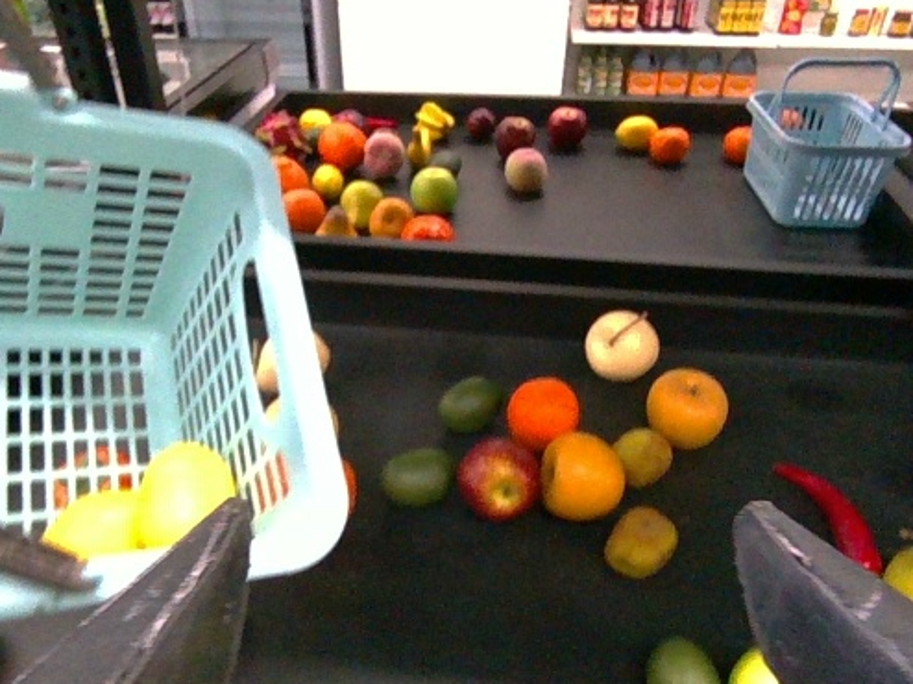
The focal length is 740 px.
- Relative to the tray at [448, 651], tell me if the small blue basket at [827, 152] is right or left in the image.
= right
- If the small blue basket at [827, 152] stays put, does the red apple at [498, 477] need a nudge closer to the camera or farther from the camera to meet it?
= farther
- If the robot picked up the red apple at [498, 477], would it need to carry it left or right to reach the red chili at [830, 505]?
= right
